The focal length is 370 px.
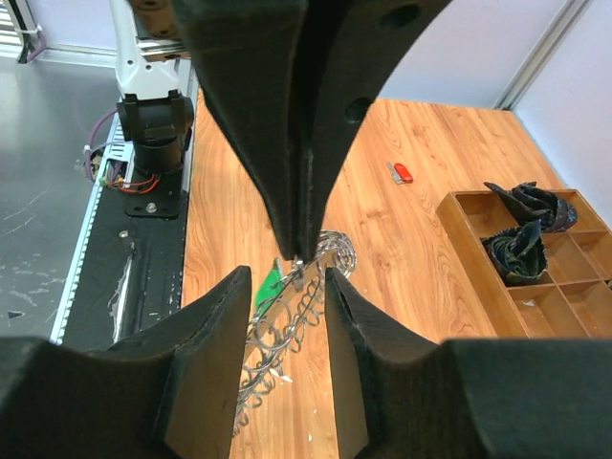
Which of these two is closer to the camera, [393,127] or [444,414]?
[444,414]

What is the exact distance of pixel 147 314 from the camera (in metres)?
0.43

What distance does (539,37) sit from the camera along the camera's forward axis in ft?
2.58

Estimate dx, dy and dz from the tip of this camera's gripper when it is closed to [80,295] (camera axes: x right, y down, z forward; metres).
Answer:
(-0.248, 0.059, 0.274)

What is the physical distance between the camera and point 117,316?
1.368 ft

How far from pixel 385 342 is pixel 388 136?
68.9 centimetres

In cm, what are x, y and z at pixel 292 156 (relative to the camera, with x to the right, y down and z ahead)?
(-0.3, -2.1, 11.3)

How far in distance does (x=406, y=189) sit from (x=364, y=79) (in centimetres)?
57.3

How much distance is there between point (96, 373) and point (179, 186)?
52.9 centimetres

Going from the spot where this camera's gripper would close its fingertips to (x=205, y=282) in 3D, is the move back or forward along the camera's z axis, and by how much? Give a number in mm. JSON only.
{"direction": "forward", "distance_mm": 316}

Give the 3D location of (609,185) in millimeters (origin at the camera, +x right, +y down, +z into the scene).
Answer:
(557, -75, 669)

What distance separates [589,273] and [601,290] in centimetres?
2.7

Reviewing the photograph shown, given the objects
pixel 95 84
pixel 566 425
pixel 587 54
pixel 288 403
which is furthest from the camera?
pixel 587 54

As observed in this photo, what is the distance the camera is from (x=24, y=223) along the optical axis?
0.47 meters

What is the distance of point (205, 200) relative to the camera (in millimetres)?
544

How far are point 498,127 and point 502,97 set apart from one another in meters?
0.14

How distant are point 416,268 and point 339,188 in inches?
6.88

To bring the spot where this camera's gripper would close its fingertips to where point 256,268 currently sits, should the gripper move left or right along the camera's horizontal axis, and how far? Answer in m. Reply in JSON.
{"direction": "left", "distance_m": 0.055}

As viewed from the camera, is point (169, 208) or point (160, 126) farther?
point (169, 208)

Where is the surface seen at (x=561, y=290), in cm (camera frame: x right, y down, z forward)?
(37.1, 9.0, 52.7)

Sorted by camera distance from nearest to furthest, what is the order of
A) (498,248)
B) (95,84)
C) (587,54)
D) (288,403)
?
(288,403)
(498,248)
(95,84)
(587,54)

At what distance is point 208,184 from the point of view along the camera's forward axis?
56.3 centimetres

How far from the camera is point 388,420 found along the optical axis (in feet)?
0.18

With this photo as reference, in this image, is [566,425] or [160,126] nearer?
[566,425]

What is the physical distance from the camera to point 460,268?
554mm

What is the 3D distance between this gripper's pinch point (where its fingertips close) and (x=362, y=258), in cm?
39.4

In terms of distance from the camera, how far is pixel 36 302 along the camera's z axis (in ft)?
1.35
